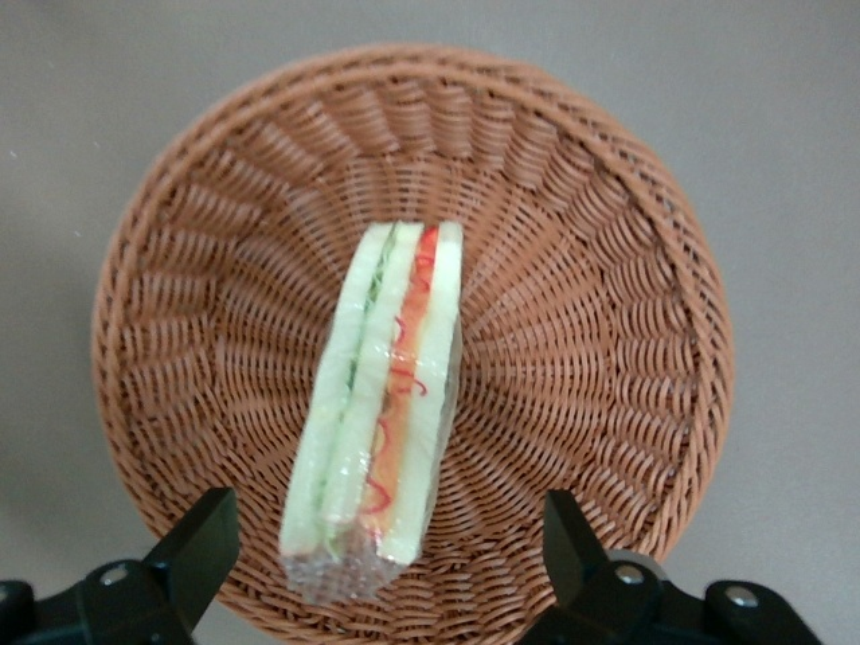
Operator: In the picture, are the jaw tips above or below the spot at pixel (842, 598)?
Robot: The jaw tips appear above the spot at pixel (842, 598) in the picture.
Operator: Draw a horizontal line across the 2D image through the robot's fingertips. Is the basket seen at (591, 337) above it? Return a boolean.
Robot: True.
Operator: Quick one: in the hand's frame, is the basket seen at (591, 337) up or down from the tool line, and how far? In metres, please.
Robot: It's 0.030 metres up in the gripper's frame.
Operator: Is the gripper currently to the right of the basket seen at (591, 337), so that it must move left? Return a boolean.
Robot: false
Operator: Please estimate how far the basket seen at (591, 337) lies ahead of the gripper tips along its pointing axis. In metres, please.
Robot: It's 0.112 metres.
